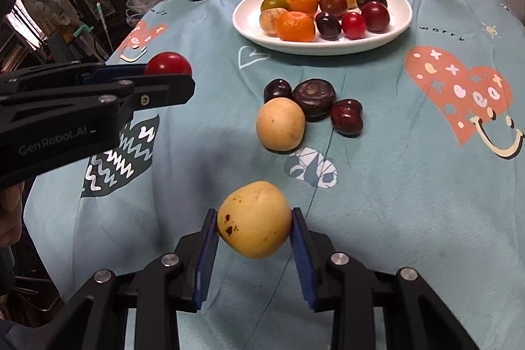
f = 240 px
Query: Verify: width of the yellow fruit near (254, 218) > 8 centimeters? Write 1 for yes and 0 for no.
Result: 0
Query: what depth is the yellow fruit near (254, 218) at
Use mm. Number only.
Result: 96
